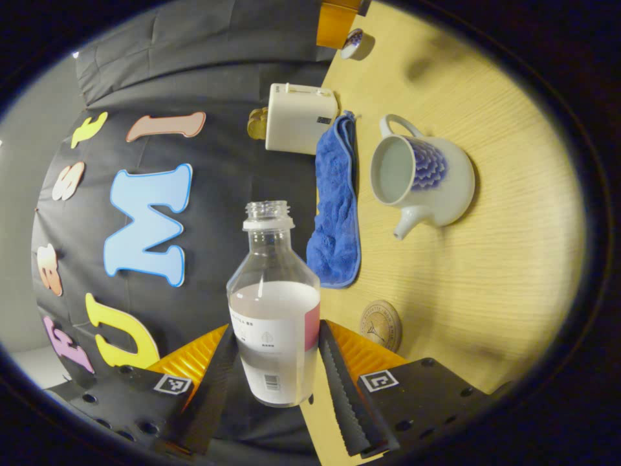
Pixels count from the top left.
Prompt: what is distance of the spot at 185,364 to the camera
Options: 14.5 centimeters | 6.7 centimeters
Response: 6.7 centimeters

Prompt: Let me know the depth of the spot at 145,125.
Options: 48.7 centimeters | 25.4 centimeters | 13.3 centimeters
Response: 48.7 centimeters

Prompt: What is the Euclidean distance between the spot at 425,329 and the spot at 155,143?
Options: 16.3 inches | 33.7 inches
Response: 33.7 inches

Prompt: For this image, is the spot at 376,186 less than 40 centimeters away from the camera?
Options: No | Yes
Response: Yes

